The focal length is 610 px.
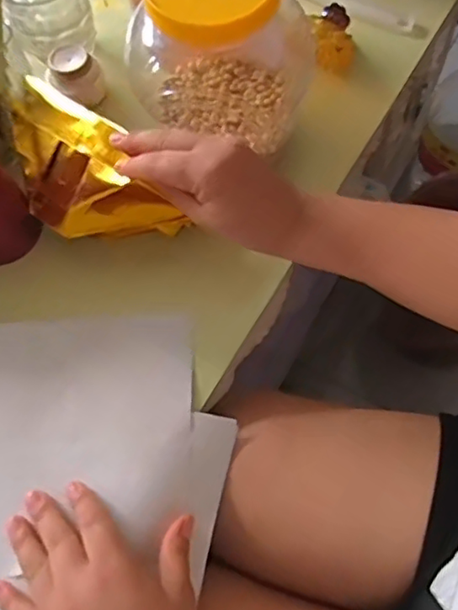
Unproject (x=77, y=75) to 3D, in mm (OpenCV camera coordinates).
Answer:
(-140, -222, 594)

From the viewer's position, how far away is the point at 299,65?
556 mm

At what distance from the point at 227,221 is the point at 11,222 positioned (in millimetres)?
214

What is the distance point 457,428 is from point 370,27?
426mm

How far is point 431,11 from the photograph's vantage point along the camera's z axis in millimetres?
634

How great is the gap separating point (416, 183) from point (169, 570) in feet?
2.797

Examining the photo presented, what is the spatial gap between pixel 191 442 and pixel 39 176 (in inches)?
9.89

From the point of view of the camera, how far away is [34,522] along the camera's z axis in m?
0.466

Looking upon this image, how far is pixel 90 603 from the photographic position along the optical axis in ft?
1.324

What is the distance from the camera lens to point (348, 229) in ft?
1.400

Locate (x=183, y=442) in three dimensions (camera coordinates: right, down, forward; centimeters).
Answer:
(-3.0, 10.3, 48.6)

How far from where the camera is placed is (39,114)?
0.529 m

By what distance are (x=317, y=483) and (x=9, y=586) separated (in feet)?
0.726

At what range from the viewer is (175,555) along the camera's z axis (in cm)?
44.6

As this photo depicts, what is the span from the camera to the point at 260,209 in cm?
42.7

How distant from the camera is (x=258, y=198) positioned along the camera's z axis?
423mm

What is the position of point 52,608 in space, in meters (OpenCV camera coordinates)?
(-0.105, 0.187, 0.419)

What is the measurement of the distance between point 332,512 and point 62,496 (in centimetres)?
19.9
